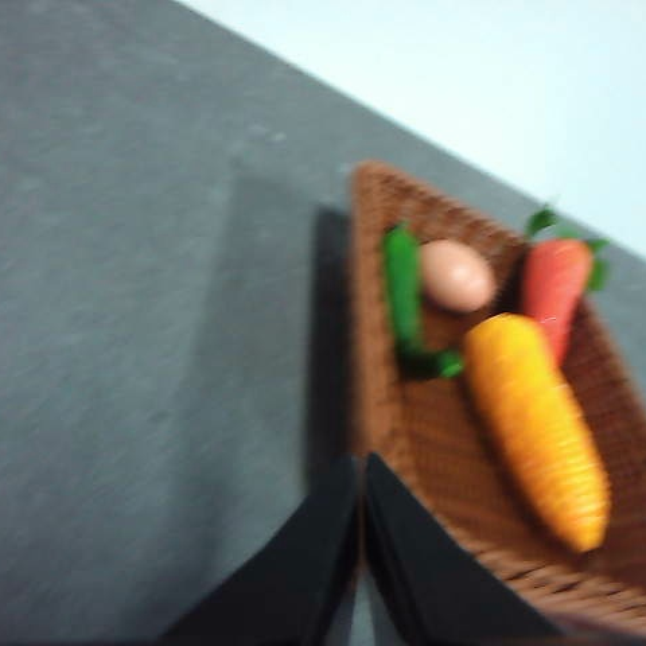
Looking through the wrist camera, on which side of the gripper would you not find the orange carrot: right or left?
left

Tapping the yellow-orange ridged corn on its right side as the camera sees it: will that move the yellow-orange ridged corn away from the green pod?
no

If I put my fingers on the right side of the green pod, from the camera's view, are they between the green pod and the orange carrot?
yes

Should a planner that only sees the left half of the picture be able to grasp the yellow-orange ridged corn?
no

